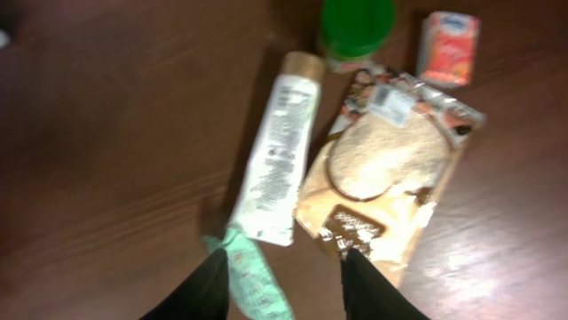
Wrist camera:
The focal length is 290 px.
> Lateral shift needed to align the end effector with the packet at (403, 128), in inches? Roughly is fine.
5 inches to the right
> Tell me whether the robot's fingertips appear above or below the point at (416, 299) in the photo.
above
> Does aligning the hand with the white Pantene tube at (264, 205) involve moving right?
no
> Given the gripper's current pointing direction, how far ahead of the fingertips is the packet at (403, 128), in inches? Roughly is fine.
approx. 10 inches
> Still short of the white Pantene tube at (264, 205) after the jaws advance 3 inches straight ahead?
yes
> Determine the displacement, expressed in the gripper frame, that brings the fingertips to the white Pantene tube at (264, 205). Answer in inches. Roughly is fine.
1 inch to the left / 4 inches down / 8 inches forward
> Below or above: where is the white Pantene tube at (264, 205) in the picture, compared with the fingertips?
above
